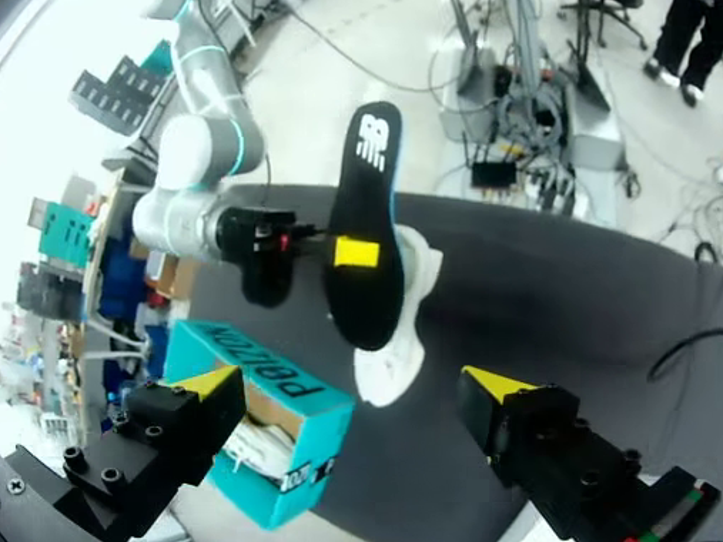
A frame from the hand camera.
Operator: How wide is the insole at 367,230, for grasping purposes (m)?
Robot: 0.066 metres
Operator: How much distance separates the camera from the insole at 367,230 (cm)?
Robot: 29.3 centimetres
